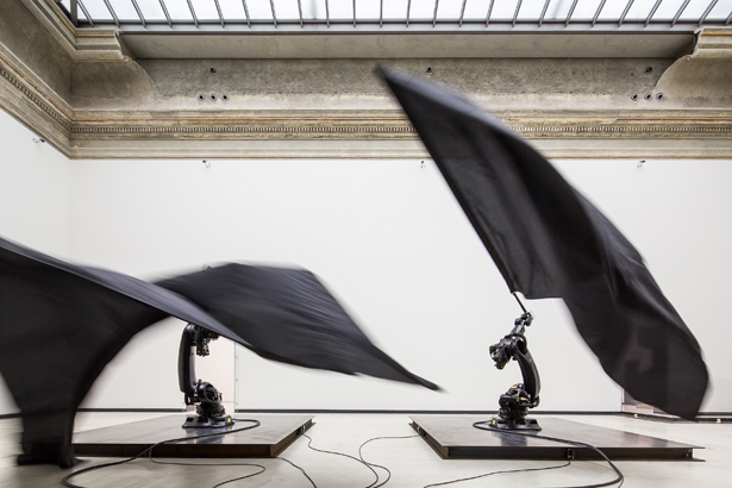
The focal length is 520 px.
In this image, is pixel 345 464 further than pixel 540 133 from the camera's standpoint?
No

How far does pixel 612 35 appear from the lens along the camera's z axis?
37.6 ft

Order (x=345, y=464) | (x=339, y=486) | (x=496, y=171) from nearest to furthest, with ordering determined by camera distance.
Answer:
(x=496, y=171) < (x=339, y=486) < (x=345, y=464)

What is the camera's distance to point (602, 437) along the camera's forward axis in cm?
535

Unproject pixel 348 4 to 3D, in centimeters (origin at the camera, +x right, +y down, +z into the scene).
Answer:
(-38, -509, 1112)

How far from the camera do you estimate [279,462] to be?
4527 millimetres

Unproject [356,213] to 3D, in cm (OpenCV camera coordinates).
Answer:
(-21, -67, 1166)

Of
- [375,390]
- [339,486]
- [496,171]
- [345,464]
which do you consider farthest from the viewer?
[375,390]

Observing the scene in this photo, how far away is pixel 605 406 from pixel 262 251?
793 cm

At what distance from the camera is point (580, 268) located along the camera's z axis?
2.72 metres

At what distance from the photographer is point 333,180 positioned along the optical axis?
38.7 feet

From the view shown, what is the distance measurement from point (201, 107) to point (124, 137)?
1.86 m

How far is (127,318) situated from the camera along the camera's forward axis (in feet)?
11.8

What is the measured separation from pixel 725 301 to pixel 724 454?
280 inches

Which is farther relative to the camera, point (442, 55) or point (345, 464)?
point (442, 55)

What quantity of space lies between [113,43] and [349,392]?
350 inches

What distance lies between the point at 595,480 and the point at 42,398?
153 inches

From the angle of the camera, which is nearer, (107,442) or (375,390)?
(107,442)

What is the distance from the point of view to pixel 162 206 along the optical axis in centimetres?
1168

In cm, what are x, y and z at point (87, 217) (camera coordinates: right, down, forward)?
(-618, -59, 1164)

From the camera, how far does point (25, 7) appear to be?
31.6 ft

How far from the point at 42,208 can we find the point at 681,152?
1376 centimetres

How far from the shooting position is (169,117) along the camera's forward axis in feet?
38.5
